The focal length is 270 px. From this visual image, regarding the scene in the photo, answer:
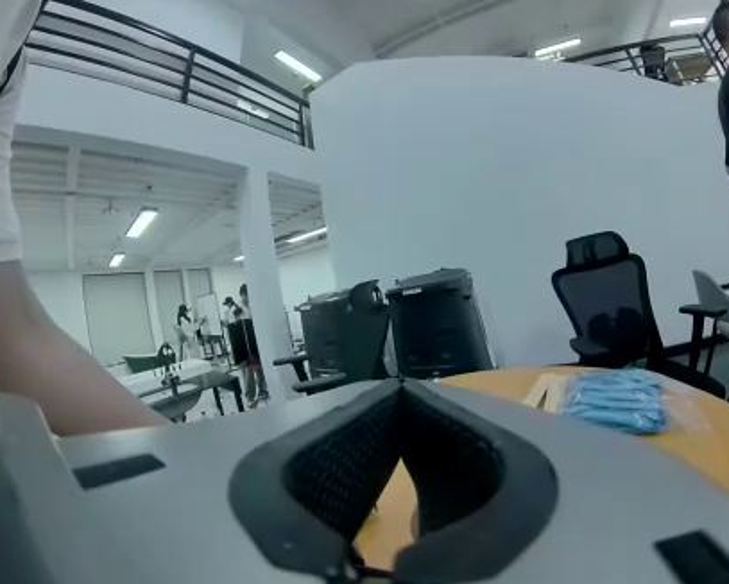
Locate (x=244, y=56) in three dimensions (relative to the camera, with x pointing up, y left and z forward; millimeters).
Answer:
(3414, 1957, 3038)

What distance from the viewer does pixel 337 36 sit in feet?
11.363

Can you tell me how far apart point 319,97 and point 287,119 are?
480mm

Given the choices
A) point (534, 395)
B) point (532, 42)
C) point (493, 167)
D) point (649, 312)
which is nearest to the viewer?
point (534, 395)

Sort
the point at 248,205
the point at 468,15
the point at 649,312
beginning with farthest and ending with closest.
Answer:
the point at 468,15, the point at 248,205, the point at 649,312

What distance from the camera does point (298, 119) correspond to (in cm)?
296.8

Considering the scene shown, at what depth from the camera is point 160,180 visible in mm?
2427

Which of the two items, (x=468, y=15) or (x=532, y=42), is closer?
(x=468, y=15)

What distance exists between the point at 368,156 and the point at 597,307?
7.668 feet

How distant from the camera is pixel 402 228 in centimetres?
239.2

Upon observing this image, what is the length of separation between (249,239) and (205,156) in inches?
31.09

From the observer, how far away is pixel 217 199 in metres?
3.278

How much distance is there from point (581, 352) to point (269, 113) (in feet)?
11.051

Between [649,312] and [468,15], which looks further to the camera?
[468,15]

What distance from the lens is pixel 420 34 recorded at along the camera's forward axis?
12.606 ft

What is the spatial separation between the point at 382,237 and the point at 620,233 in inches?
79.85

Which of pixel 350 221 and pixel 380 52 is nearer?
pixel 350 221

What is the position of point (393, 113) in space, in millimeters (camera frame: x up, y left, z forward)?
(1731, -241, 2269)

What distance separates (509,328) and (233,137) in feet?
9.506

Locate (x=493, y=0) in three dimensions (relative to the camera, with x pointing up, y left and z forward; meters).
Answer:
(5.171, -2.159, 2.793)

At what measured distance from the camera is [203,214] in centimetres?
350.9

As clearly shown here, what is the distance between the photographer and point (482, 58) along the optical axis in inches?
67.41

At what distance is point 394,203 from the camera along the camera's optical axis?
2.396 m
